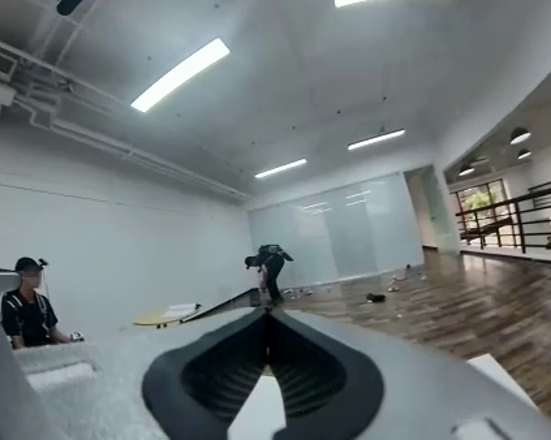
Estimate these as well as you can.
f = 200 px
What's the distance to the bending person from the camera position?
3.59 m
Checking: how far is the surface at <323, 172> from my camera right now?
4.60 m
